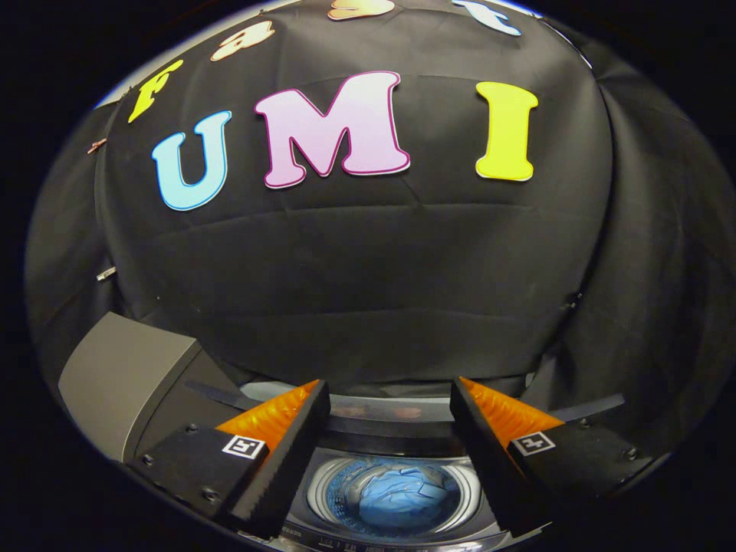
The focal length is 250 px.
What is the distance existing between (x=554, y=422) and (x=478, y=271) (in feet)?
1.98

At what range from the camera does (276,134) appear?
498mm

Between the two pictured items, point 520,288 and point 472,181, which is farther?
point 520,288

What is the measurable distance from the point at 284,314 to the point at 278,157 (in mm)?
556

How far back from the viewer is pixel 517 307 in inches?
25.93

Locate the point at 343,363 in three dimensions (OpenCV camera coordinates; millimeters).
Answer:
(-97, 374, 877)

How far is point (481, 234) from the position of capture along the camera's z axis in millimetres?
574

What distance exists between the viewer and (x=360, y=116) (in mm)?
462

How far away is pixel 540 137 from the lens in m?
0.41

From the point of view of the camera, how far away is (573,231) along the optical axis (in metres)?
0.51

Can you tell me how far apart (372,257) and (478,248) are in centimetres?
28.3

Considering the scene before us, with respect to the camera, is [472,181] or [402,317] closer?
[472,181]

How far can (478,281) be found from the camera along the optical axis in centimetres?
64.0

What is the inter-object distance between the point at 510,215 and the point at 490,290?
0.843ft

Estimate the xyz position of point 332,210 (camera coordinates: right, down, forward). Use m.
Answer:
(-0.092, -0.188, 0.597)

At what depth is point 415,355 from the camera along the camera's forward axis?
81.1 centimetres

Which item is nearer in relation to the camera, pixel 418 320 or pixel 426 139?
pixel 426 139
